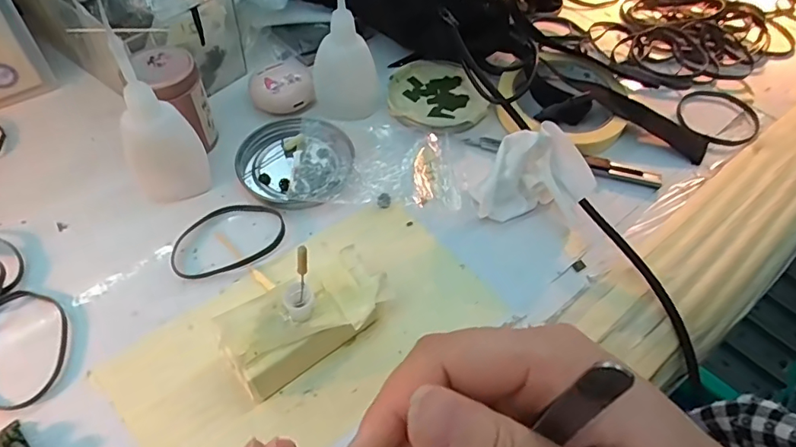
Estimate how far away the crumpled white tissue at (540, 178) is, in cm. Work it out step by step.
Edge pixels: (471, 189), (594, 189)
Real size: about 7.9 cm
Size in the image = 594 - 471 = 123 px
Focal length: about 500 px
Distance from the camera = focal length * real size / size in the image = 500 * 7.9 / 123 = 32.1 cm
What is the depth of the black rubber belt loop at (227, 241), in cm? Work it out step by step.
Edge pixels: (170, 258), (284, 220)
Real size: about 7.5 cm
Size in the image = sqrt((284 - 170)^2 + (258 - 220)^2) = 120 px
Distance from the camera = focal length * real size / size in the image = 500 * 7.5 / 120 = 31.2 cm
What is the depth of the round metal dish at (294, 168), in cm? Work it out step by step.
Edge pixels: (234, 163), (353, 163)
Real size: about 8.2 cm
Size in the image = 353 - 234 = 119 px
Distance from the camera = focal length * real size / size in the image = 500 * 8.2 / 119 = 34.5 cm
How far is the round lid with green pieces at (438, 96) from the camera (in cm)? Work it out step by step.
Edge pixels: (387, 88), (489, 103)
Real size: about 8.2 cm
Size in the image = sqrt((489 - 387)^2 + (103 - 88)^2) = 103 px
Distance from the camera = focal length * real size / size in the image = 500 * 8.2 / 103 = 39.8 cm
